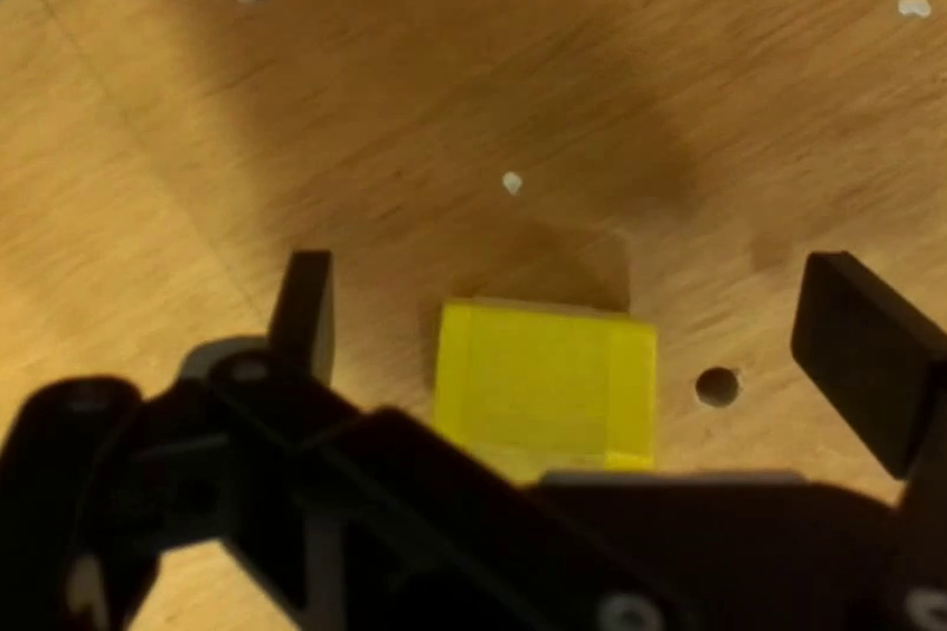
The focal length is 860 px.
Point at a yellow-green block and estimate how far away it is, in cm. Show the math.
Location: (543, 367)
Endpoints: (435, 389), (653, 393)
Apparent size = sqrt((653 - 435)**2 + (393 - 389)**2) = 218 px
Actual size ~ 3.9 cm
Distance from the camera = focal length * actual size / apparent size = 860 * 3.9 / 218 = 15.4 cm
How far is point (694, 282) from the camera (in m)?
0.184
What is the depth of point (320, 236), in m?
0.190
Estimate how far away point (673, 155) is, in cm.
17.7
